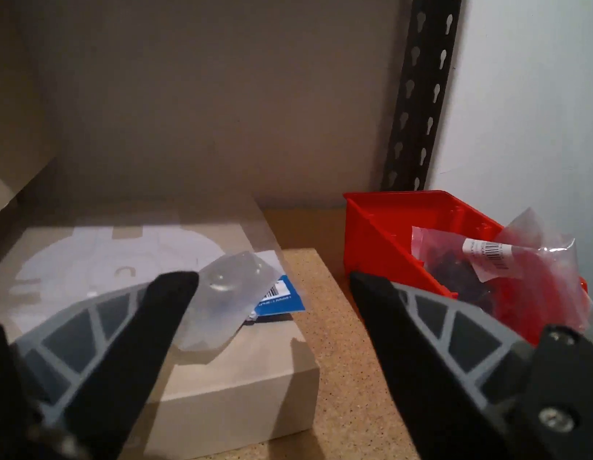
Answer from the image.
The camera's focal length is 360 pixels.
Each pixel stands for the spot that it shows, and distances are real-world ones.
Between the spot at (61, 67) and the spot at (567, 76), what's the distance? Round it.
26 inches
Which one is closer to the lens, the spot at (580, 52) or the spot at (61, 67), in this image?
the spot at (61, 67)
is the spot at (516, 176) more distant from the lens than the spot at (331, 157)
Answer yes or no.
yes
